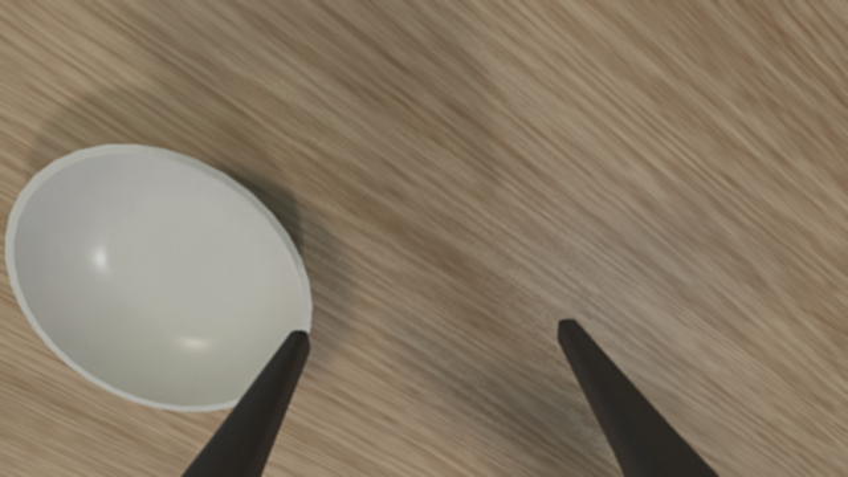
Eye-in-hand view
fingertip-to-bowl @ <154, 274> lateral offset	11.8 cm left
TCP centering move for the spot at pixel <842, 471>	21.8 cm right, then 12.0 cm down
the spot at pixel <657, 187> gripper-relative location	9.0 cm right, then 3.3 cm up, then 5.2 cm forward
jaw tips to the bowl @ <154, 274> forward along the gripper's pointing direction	5.1 cm
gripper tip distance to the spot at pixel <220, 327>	11.1 cm
